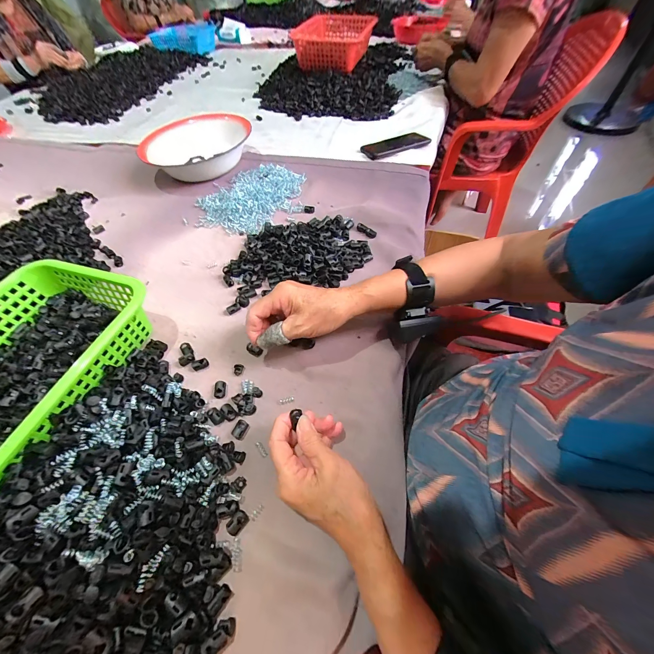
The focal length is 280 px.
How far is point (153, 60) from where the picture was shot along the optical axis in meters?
1.382

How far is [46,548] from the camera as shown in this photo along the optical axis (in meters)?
0.228

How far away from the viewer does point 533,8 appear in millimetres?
691

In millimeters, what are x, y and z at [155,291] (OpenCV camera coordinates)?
(-286, -59, 467)

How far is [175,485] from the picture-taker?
27.5 cm

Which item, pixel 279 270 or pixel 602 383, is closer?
pixel 602 383

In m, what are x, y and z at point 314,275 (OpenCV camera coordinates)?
(-0.020, -0.080, 0.442)

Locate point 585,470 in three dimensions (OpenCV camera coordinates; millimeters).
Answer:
(176, 98, 190)

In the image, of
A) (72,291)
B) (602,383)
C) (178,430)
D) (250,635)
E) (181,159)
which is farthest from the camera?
(181,159)

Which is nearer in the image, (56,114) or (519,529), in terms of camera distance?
(519,529)

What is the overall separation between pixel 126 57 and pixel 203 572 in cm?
197.6

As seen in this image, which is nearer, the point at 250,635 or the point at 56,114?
the point at 250,635

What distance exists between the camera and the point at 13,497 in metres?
0.247

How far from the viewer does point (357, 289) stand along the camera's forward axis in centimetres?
32.3

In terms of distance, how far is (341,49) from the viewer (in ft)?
2.888

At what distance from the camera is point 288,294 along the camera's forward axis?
0.308m

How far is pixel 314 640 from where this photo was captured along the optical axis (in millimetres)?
229

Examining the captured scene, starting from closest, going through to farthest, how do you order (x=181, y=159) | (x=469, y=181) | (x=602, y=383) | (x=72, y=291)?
1. (x=602, y=383)
2. (x=72, y=291)
3. (x=181, y=159)
4. (x=469, y=181)

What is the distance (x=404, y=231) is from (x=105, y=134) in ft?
3.552

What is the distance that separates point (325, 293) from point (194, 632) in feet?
1.022

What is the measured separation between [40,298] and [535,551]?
2.118ft

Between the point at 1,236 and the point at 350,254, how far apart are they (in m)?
0.613

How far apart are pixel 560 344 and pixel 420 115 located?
2.961 feet
